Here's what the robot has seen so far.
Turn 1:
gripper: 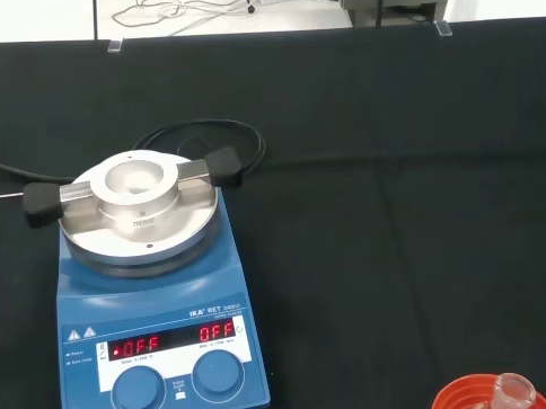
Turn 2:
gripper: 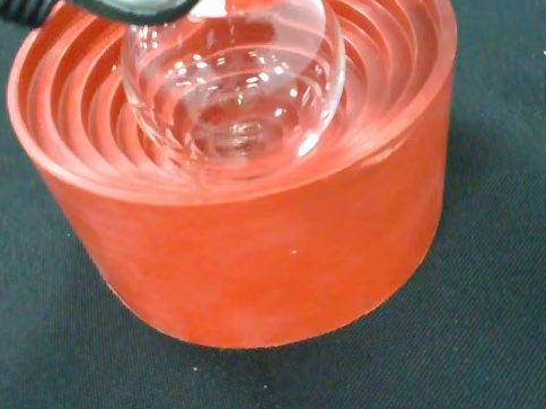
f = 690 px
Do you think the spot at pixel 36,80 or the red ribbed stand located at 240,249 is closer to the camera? The red ribbed stand located at 240,249
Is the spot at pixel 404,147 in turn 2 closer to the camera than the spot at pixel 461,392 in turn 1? Yes
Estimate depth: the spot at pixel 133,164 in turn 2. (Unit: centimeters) 15.0 centimetres
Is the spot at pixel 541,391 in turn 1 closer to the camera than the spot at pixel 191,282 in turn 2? No
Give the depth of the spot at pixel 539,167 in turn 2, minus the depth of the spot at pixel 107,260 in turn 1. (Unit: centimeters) -40.1 centimetres
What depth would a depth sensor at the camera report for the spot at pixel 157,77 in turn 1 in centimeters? 96.4 centimetres
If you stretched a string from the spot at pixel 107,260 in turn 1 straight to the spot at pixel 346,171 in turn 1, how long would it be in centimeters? 32.5 centimetres
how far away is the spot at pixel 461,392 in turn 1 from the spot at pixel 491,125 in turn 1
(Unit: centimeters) 43.9 centimetres
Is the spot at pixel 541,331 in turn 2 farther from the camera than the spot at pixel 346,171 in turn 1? No
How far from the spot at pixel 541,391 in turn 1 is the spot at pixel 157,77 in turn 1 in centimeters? 63.9 centimetres
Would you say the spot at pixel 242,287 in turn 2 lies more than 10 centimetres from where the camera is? Yes
